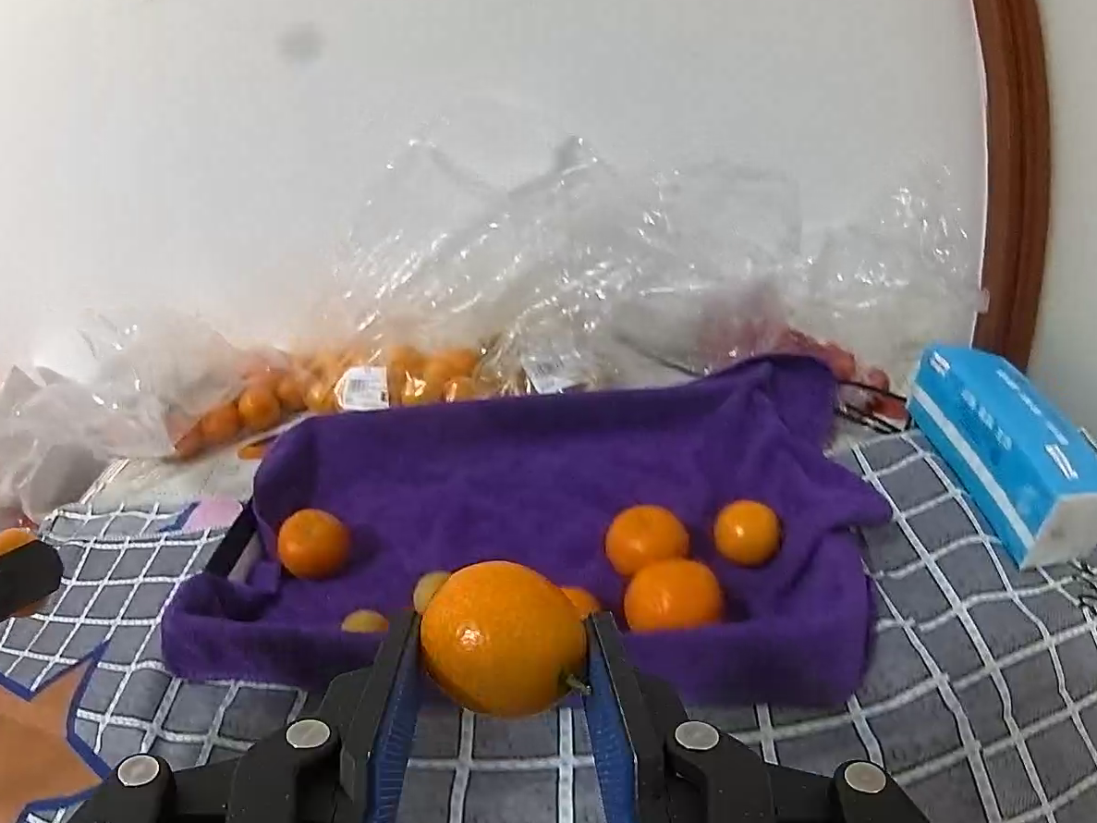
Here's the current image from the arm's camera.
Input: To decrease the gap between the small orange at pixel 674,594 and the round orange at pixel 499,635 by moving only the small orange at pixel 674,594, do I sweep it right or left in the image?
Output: left
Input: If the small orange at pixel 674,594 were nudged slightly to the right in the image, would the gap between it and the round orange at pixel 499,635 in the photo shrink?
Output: no
